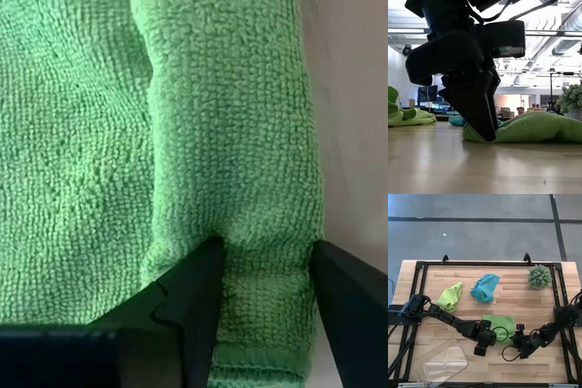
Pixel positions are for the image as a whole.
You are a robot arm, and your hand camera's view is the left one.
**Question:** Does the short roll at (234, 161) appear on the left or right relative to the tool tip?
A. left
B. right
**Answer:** A

